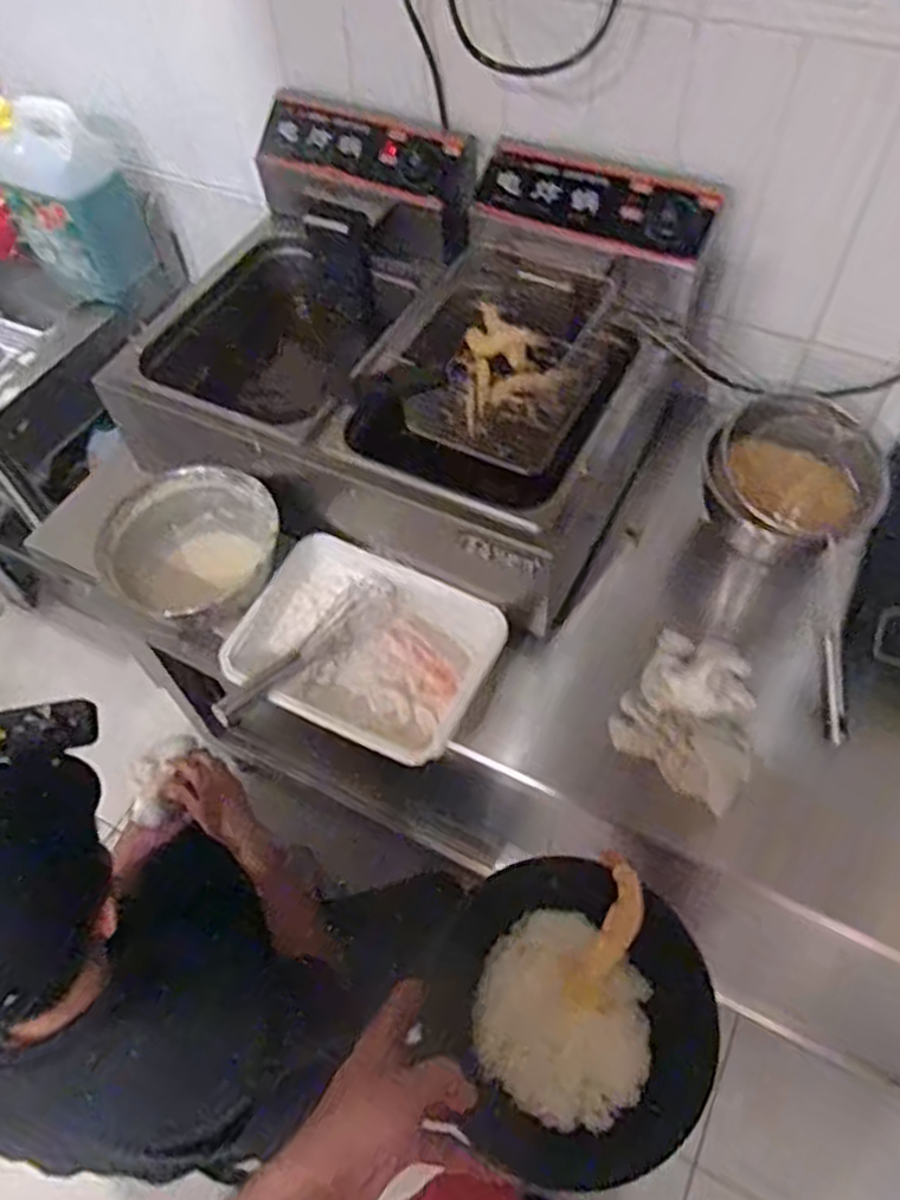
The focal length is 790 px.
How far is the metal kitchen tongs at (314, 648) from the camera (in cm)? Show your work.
Opposite edges: (225, 727), (390, 582)
Real size: about 23.4 cm
Size in pixels = sqrt((390 - 225)^2 + (727 - 582)^2) = 220 px
Distance = focal length * real size / size in pixels = 790 * 23.4 / 220 = 84.0 cm
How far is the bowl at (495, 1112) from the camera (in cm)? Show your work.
Opposite edges: (568, 855), (568, 1192)
Real size: about 22.7 cm
Size in pixels = 1192 - 855 = 337 px
Distance = focal length * real size / size in pixels = 790 * 22.7 / 337 = 53.2 cm
